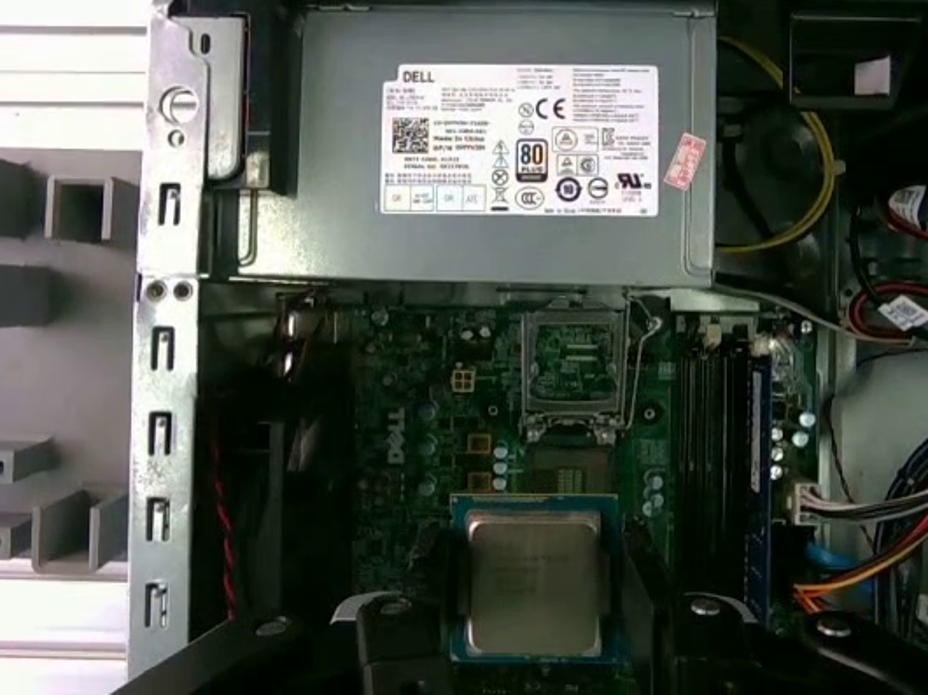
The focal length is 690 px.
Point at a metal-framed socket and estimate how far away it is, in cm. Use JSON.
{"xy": [575, 366], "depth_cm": 33.2}
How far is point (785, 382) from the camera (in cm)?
33.0
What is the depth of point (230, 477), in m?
0.190
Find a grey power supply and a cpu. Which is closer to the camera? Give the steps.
Grey power supply: at (505, 144), depth ≈ 19.4 cm
Cpu: at (531, 576), depth ≈ 15.1 cm
Comparison: 15.1 < 19.4
Closer: cpu
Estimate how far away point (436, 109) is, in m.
0.194
